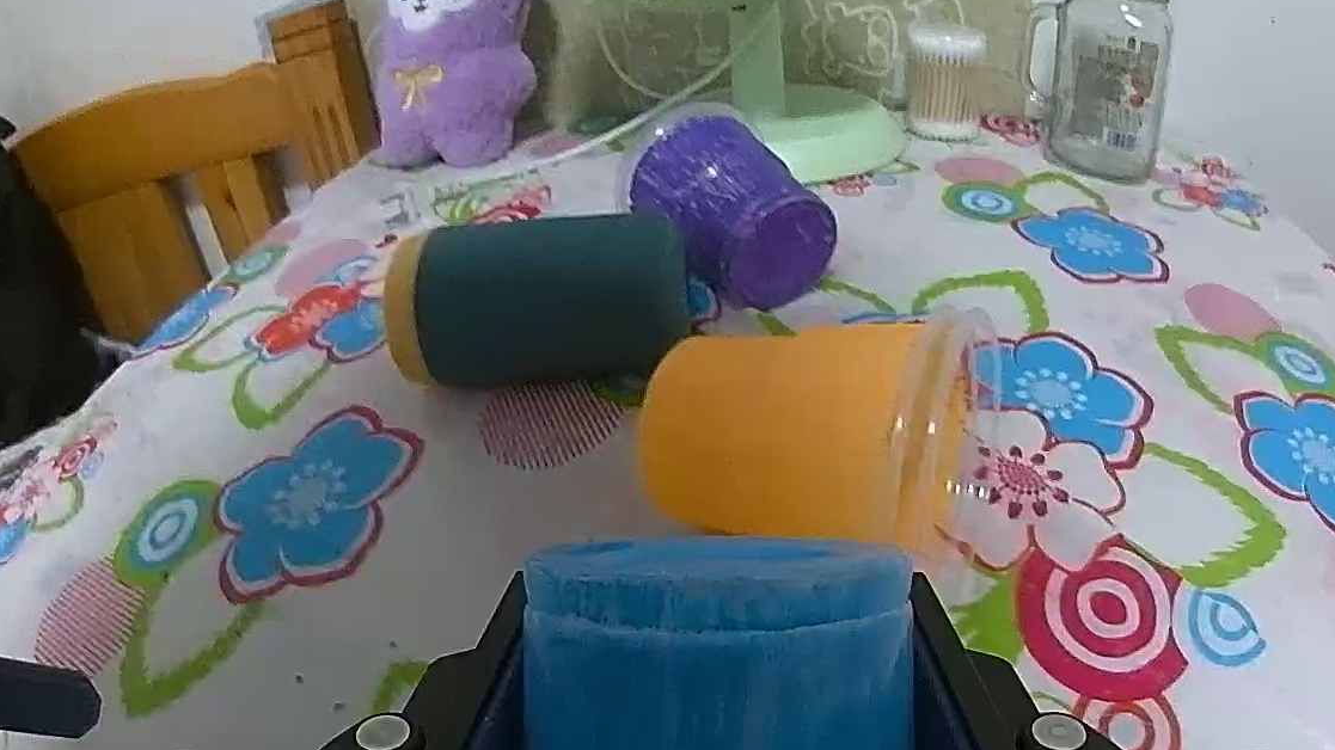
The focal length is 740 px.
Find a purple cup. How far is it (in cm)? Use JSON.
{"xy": [760, 235], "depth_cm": 27.9}
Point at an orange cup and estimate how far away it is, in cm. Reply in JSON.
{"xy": [846, 430], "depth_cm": 15.5}
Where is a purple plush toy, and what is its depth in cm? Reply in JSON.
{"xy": [455, 80], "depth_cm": 46.6}
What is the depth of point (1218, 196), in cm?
39.7
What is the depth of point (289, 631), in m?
0.19
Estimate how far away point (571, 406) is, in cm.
26.5
